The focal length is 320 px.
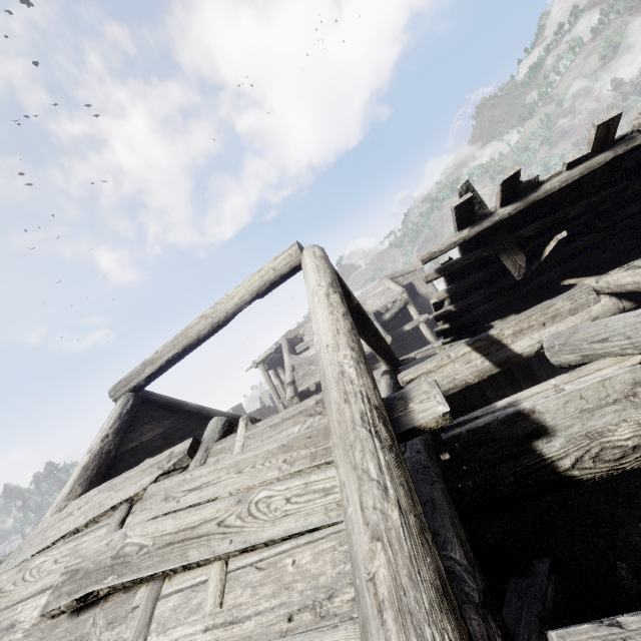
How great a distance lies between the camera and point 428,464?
294 centimetres

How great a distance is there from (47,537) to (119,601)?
1.97m

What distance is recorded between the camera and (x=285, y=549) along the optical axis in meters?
2.08

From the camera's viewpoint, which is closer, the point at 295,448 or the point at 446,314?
the point at 295,448

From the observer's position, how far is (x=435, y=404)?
7.82ft

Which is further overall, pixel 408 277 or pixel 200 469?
pixel 408 277

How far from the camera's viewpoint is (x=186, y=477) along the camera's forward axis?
3.03 meters

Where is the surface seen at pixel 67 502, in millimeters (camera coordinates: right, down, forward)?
(-3520, 2530, 4461)

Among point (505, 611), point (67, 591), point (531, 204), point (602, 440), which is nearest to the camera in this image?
point (67, 591)

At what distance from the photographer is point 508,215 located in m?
5.73

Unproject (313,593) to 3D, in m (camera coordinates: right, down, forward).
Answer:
(-0.04, 1.52, 1.79)

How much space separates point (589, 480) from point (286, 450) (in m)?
2.82

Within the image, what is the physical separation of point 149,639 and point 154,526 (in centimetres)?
71

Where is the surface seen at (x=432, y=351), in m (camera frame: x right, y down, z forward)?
(2.68, 0.73, 7.70)

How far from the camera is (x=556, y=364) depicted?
147 inches

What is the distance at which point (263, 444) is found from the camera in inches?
120

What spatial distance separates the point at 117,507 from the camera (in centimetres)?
333

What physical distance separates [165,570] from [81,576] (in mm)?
894

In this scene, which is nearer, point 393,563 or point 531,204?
point 393,563

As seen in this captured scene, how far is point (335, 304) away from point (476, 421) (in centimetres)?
190

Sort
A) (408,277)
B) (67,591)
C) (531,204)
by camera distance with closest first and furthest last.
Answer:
(67,591), (531,204), (408,277)

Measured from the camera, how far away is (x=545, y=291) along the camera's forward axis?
835 centimetres

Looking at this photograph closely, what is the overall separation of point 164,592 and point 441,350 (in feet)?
22.4
